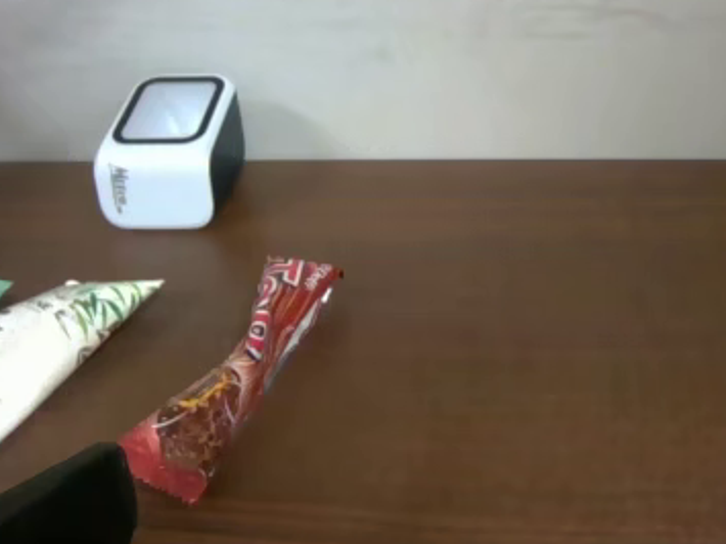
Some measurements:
which is nearer, the spot at pixel (538,148) or the spot at pixel (54,301)
The spot at pixel (54,301).

Say which is more distant from the camera: the spot at pixel (524,430) or the spot at pixel (565,19).
The spot at pixel (565,19).

How far back from the lens is the spot at pixel (722,121) in inches?
About 22.4 inches.

Let me know the depth of the spot at pixel (450,37). [inches]
About 22.5 inches.

Estimate depth: the spot at pixel (19,428). [inches]
About 14.8 inches.

Work out how far the spot at pixel (722,121) is from the spot at pixel (565,19). [inches]
About 7.1 inches.

Distance from the spot at pixel (54,301) to the spot at pixel (524,430) in inches?
About 10.9 inches.

